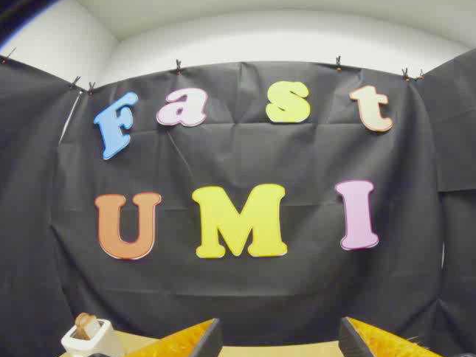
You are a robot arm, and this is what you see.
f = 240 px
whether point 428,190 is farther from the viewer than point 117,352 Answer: Yes.
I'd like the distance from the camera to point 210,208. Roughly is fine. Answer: About 88 cm.
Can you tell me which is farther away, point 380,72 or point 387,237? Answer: Point 380,72.
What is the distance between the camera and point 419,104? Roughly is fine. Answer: About 90 cm.
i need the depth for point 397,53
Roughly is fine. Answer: About 105 cm.
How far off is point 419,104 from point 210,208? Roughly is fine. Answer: About 116 cm.
